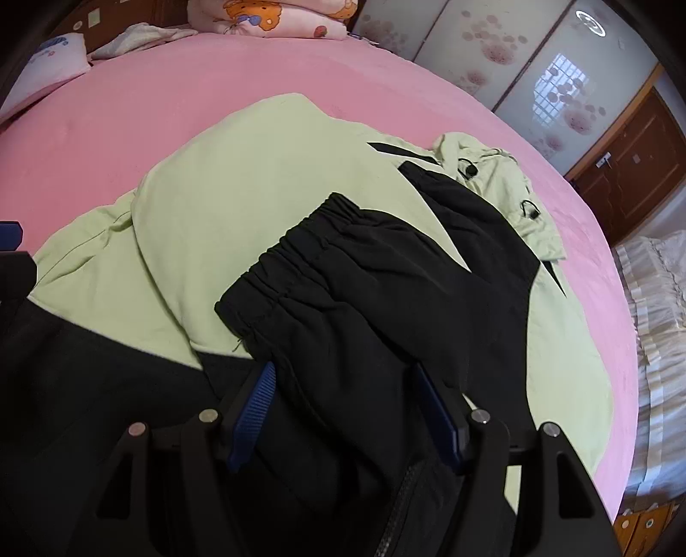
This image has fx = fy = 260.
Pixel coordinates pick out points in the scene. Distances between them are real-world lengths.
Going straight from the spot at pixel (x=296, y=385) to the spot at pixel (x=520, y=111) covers 212.2 centimeters.
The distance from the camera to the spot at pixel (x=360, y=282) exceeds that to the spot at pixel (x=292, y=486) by 3.6 centimeters.
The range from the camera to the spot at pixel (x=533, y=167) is 62.7 centimeters.
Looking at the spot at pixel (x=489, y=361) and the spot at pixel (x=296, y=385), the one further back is the spot at pixel (x=489, y=361).
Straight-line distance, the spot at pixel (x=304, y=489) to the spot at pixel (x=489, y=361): 15.1 centimeters.
